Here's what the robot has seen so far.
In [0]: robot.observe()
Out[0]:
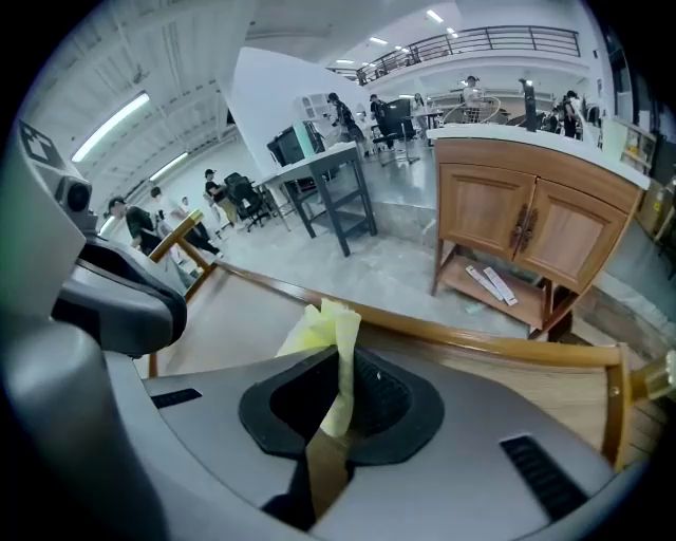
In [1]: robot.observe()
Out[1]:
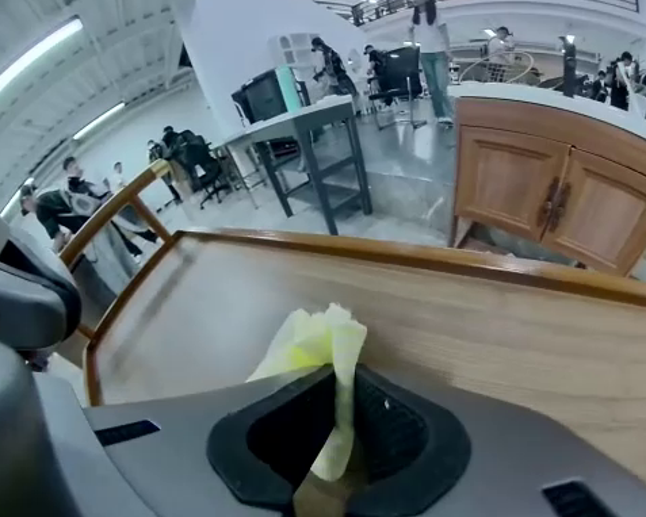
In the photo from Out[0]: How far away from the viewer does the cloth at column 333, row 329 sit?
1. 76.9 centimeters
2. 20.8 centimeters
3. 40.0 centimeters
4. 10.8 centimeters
4

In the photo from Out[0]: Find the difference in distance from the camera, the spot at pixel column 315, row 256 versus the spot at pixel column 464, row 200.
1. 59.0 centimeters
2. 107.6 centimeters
2

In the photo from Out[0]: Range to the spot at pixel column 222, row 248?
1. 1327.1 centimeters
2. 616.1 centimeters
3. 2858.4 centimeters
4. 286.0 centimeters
4

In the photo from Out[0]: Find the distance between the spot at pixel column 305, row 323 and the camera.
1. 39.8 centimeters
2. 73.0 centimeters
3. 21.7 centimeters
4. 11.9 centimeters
4

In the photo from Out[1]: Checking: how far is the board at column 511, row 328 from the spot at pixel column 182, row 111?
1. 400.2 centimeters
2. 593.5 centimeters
2

